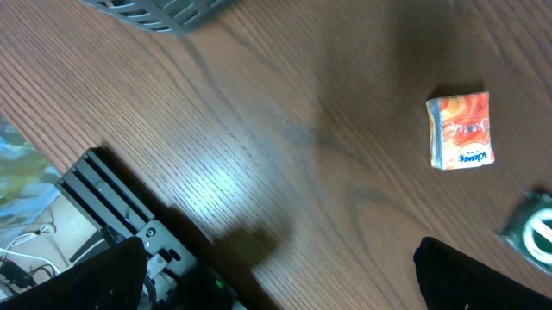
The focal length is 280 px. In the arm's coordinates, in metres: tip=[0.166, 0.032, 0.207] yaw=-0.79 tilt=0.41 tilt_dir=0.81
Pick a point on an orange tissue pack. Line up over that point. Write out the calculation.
Orange tissue pack: pixel (459, 113)
Where the gripper would land: (279, 176)
Gap right in the image ≈ 0.175 m
Gap up in the image ≈ 0.067 m
Image right, in the arm's axes = (cos(yaw), sin(yaw)) = (cos(-0.79), sin(-0.79)) = (0.704, -0.710)
Image up, in the arm's axes = (-sin(yaw), cos(yaw)) = (0.710, 0.704)
Move = gap right × image right + gap up × image up = 0.175 × (0.704, -0.710) + 0.067 × (0.710, 0.704) = (0.171, -0.077) m
Target = tip + move = (0.166, 0.032) + (0.171, -0.077) = (0.337, -0.045) m
Length of the move = √(0.171² + (-0.077)²) = 0.188 m
Lined up before moving (within 0.02 m)? 0.188 ≥ 0.02, so no
